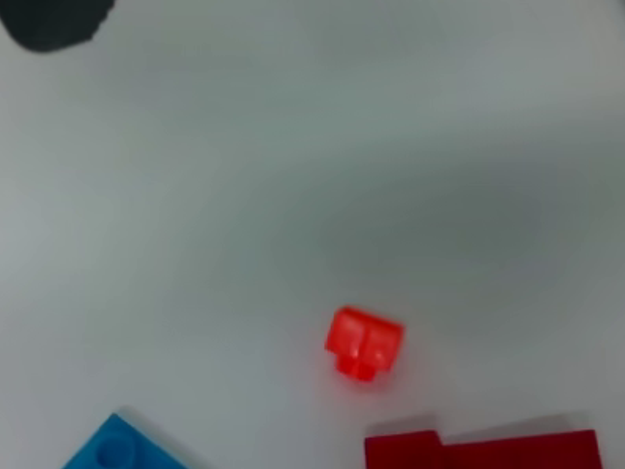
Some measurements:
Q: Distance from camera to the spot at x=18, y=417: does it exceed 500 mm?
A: no
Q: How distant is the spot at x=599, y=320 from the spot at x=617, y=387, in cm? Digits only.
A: 1.7
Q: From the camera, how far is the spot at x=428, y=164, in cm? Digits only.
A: 25.7
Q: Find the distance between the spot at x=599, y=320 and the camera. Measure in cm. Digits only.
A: 23.4
